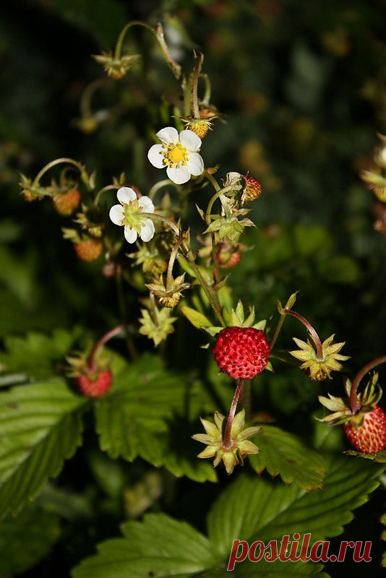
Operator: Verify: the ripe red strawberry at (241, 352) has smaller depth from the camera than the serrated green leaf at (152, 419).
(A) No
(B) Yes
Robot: B
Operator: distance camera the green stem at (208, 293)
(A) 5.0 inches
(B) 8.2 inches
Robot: B
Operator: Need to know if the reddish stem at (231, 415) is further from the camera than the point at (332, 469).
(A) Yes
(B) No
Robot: B
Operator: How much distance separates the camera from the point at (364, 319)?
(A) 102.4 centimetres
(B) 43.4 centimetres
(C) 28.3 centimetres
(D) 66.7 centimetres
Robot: C
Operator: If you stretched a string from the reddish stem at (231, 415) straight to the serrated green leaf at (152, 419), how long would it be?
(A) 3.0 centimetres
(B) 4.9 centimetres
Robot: B
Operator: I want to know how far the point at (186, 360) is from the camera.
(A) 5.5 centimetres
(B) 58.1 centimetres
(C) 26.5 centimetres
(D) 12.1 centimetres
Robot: C
